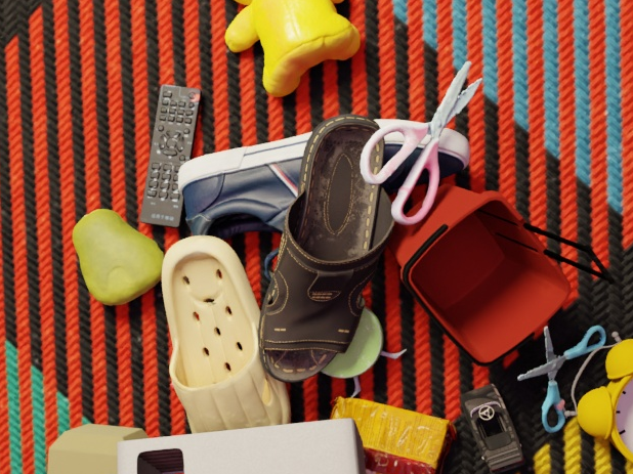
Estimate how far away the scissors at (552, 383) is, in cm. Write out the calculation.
Opposite edges: (598, 324), (548, 433)
Actual size parallel to the image plane ≈ 11.7 cm
Size in pixels = √((598 − 548)² + (433 − 324)²) = 120 px
Focal length ≈ 940 px
Depth = focal length × actual size ÷ size in pixels = 940 × 11.7 ÷ 120 = 91.7 cm
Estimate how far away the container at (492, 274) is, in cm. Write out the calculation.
Opposite edges: (440, 186), (559, 309)
Actual size parallel to the image plane ≈ 15.7 cm
Size in pixels = √((559 − 440)² + (309 − 186)²) = 171 px
Depth = focal length × actual size ÷ size in pixels = 940 × 15.7 ÷ 171 = 86.3 cm
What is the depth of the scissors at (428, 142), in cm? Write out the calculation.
Opposite edges: (467, 61), (401, 225)
Actual size parallel to the image plane ≈ 16.1 cm
Size in pixels = √((467 − 401)² + (225 − 61)²) = 177 px
Depth = focal length × actual size ÷ size in pixels = 940 × 16.1 ÷ 177 = 85.5 cm
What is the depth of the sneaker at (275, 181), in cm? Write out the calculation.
Opposite edges: (183, 204), (468, 146)
Actual size parallel to the image plane ≈ 29.3 cm
Size in pixels = √((468 − 183)² + (204 − 146)²) = 291 px
Depth = focal length × actual size ÷ size in pixels = 940 × 29.3 ÷ 291 = 94.6 cm
